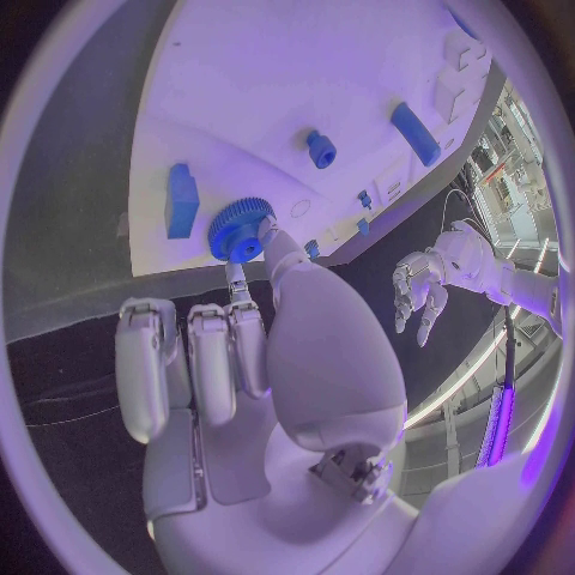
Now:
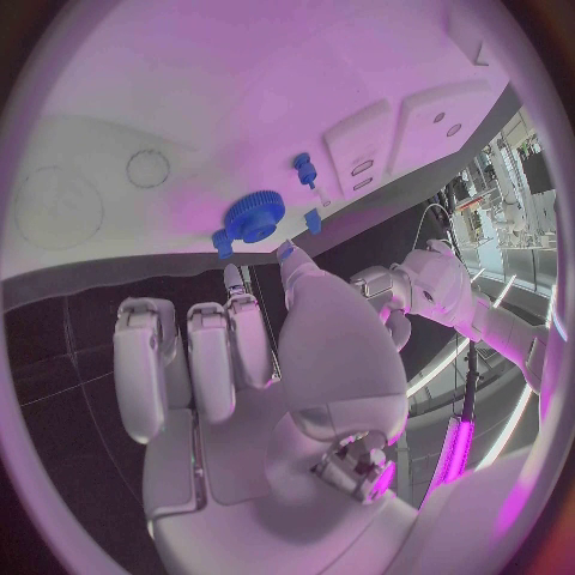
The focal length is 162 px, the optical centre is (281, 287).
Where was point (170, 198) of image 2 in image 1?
[300, 217]
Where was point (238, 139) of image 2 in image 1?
[341, 187]
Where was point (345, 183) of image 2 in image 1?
[385, 196]
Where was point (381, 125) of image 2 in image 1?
[404, 161]
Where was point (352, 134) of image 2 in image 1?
[390, 172]
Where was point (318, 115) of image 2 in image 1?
[374, 168]
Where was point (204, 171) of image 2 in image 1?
[321, 203]
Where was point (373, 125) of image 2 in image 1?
[400, 163]
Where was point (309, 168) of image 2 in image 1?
[369, 195]
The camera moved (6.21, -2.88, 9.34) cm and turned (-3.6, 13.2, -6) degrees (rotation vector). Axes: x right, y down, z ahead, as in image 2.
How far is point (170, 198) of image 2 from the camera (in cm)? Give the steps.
Match in image 1: (300, 217)
Lens distortion: too large to triangulate
Depth: about 8.8 cm
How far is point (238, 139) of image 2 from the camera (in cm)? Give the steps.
Match in image 1: (341, 187)
Lens distortion: too large to triangulate
Depth: about 7.4 cm
